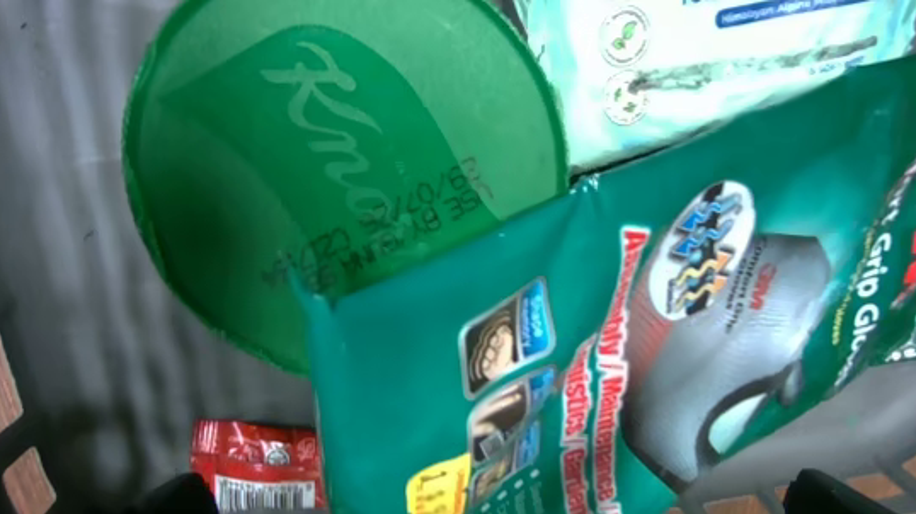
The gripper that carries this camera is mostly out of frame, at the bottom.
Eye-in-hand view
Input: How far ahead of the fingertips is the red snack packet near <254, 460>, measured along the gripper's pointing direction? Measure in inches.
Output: 2.9
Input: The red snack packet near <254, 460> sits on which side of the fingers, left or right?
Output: left
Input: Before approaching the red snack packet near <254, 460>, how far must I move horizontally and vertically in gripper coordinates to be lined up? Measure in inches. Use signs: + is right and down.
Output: -3.3, 2.2
